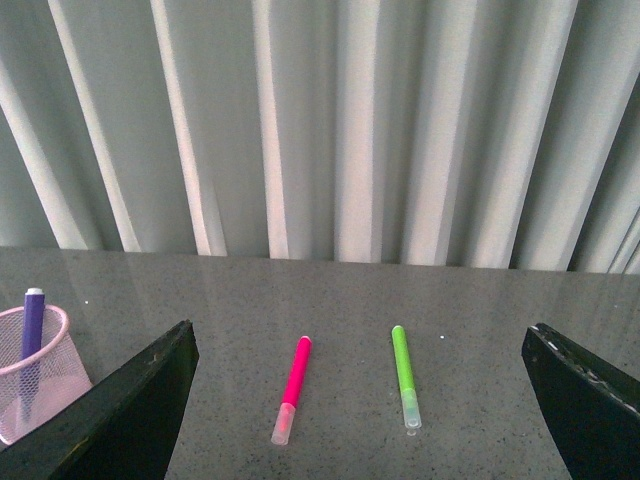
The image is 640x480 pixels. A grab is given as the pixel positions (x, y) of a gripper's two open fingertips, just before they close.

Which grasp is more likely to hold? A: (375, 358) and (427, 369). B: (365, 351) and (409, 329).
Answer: A

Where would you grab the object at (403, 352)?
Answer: [[387, 374], [420, 375]]

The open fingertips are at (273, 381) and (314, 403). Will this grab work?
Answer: Yes

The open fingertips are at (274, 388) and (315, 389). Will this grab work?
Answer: Yes

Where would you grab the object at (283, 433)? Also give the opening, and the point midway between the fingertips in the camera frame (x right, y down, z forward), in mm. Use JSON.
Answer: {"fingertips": [[278, 385], [312, 389]], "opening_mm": 36, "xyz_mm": [-27, 150, 418]}

